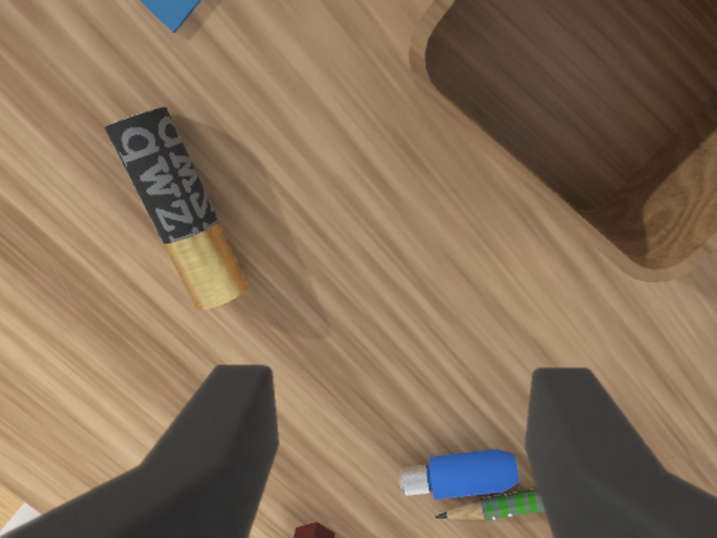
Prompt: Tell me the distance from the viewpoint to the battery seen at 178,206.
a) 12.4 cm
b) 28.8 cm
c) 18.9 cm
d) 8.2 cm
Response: c

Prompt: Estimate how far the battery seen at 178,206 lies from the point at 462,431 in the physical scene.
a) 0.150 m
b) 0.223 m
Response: a

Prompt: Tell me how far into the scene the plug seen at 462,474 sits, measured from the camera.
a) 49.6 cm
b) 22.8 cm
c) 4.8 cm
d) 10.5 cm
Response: b

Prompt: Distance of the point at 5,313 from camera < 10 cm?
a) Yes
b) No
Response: b

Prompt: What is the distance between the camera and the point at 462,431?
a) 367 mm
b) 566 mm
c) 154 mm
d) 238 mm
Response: d

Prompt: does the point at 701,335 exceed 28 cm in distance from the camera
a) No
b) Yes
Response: a

